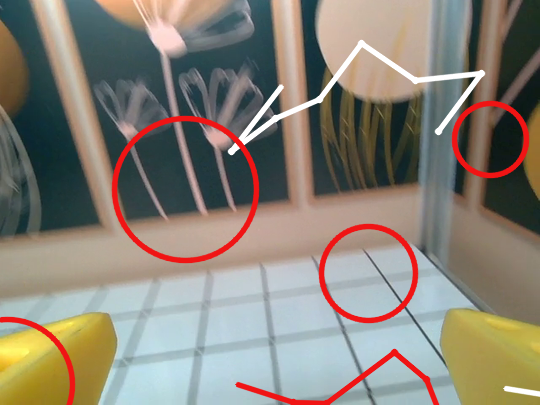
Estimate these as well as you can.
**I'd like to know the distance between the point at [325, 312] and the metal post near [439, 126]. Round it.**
38 centimetres

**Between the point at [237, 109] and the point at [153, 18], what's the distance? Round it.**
18 centimetres

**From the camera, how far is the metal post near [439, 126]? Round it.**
58 centimetres

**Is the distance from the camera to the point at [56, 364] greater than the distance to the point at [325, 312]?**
No

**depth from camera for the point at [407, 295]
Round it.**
51 centimetres

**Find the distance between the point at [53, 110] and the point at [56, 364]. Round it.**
59 centimetres

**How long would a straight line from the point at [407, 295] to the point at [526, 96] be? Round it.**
32 centimetres

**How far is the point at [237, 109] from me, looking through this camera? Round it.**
56 centimetres

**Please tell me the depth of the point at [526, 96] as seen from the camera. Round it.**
43 centimetres

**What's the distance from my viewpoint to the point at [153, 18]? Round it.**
51 centimetres

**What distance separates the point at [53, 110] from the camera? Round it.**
54 centimetres

